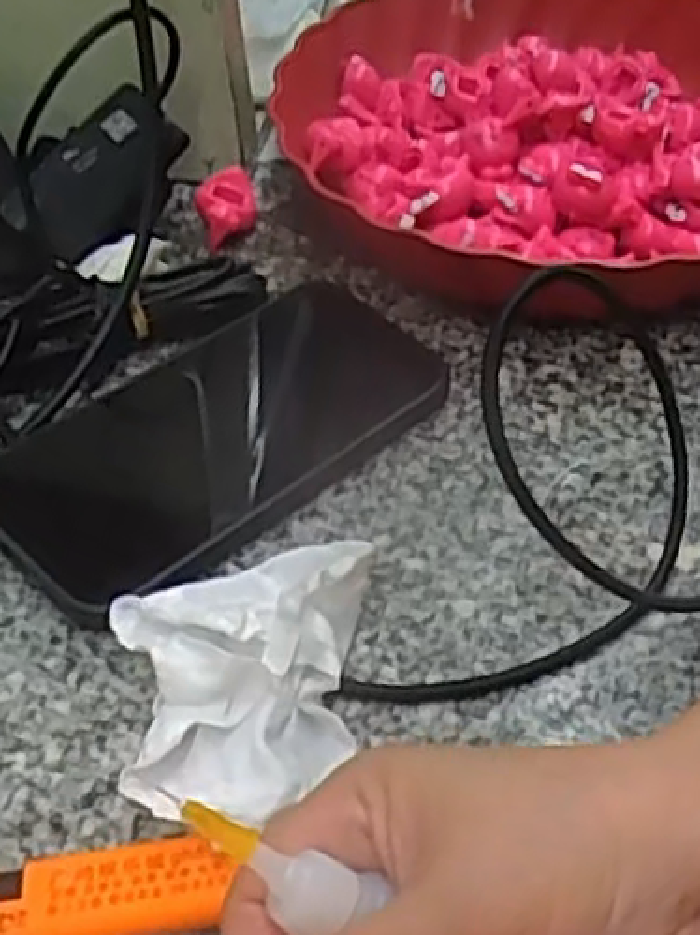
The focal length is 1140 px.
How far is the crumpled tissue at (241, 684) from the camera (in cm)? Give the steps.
Endpoints: (259, 563), (259, 826)
Real span ~ 7.5 cm
Apparent span = 826 - 563 = 263 px
Depth = focal length * real span / apparent span = 1140 * 7.5 / 263 = 32.5 cm
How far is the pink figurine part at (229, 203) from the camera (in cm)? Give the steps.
Endpoints: (218, 170), (242, 239)
Real span ~ 3.1 cm
Apparent span = sqrt((242 - 218)**2 + (239 - 170)**2) = 73 px
Depth = focal length * real span / apparent span = 1140 * 3.1 / 73 = 48.4 cm
